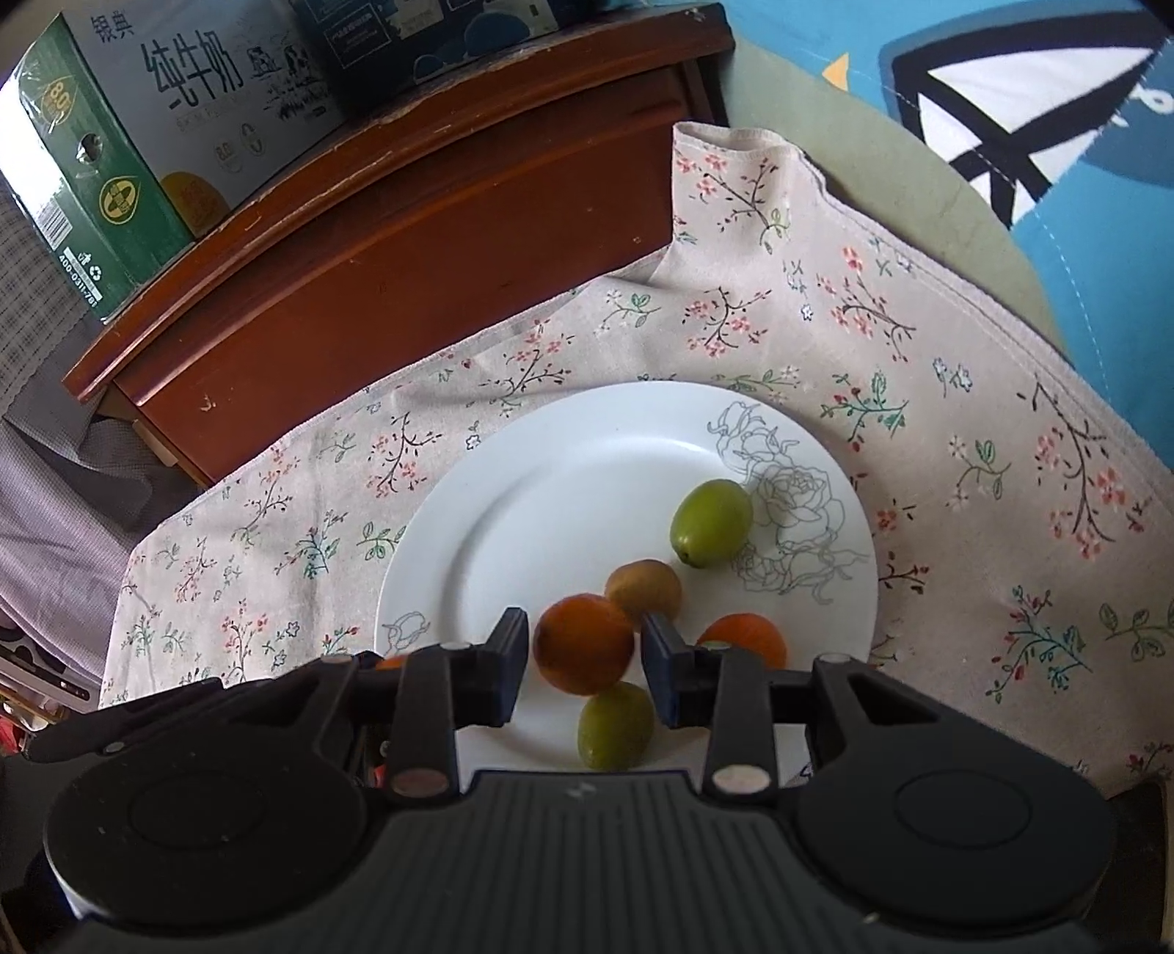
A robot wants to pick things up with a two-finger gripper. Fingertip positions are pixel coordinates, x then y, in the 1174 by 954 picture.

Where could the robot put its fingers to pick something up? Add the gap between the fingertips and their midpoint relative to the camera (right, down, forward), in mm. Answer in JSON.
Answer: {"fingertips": [[663, 484], [775, 601]], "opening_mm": 70, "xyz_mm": [53, 17, 205]}

